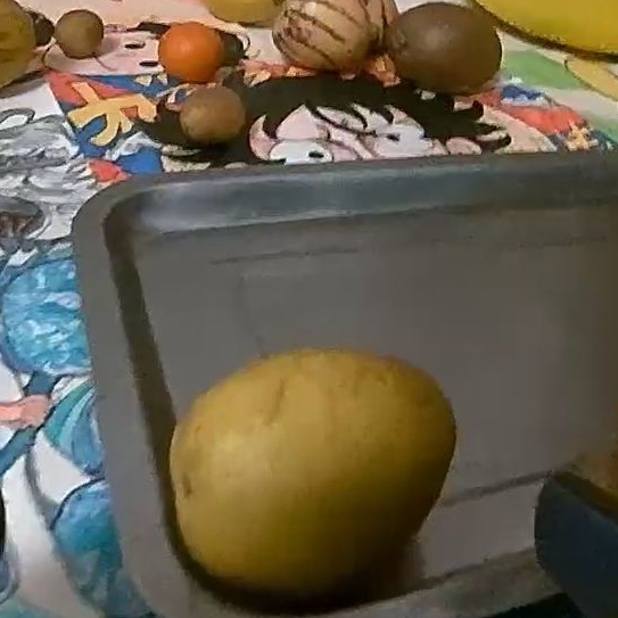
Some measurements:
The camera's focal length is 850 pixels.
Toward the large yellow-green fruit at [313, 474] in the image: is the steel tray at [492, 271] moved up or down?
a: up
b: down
b
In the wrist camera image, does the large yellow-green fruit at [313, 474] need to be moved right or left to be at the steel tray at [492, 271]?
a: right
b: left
a
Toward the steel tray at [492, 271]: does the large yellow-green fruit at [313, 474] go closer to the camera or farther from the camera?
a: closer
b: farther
b
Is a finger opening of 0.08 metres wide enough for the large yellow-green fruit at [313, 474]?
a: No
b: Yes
b
